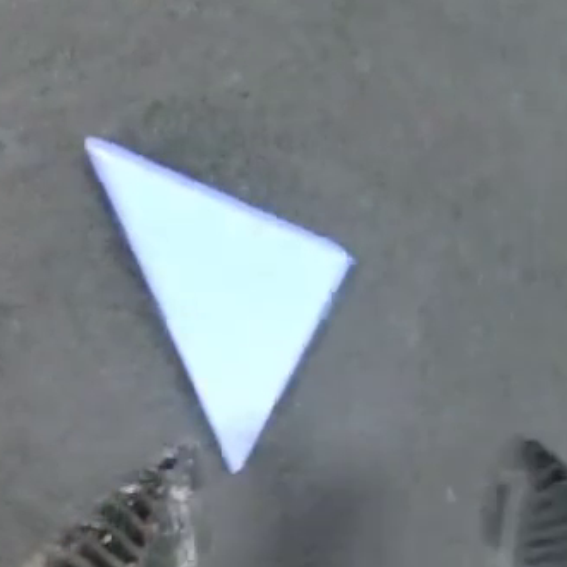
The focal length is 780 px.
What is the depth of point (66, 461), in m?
0.158
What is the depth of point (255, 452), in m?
0.169
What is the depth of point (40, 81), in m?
0.127
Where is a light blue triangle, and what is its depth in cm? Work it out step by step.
Location: (244, 280)
Edge pixels: (160, 306), (318, 236)
Size in the image = sqrt((318 - 160)**2 + (306 - 236)**2) = 173 px
Actual size ~ 3.3 cm
Distance = focal length * actual size / size in the image = 780 * 3.3 / 173 = 14.9 cm
